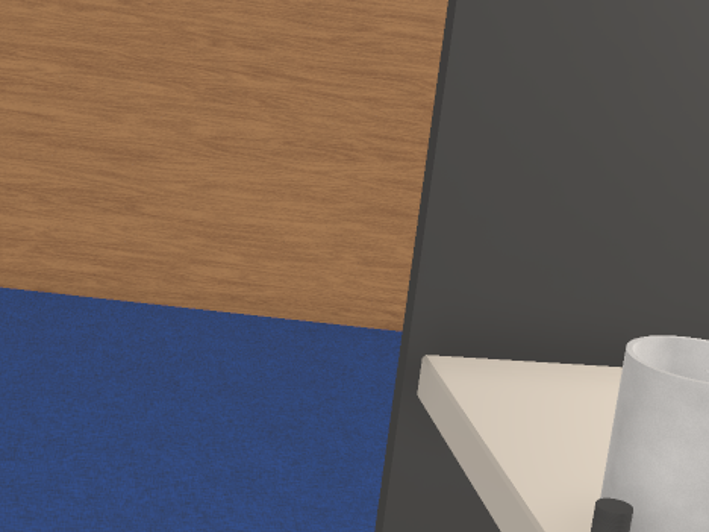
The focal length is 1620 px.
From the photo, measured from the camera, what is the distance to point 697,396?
0.710 metres

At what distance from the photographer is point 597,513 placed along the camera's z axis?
0.724 m

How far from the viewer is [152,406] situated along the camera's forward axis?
2925 mm

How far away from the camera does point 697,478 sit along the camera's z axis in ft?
2.359

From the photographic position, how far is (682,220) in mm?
1016

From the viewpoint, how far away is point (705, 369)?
30.59 inches

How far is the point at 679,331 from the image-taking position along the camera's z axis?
1037 millimetres

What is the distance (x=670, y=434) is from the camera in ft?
2.357
